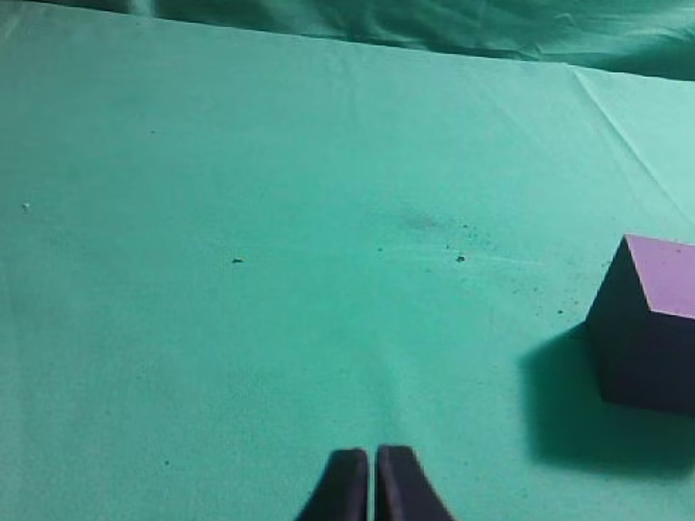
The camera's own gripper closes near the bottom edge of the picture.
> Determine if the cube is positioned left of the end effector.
nope
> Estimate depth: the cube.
30.8 cm
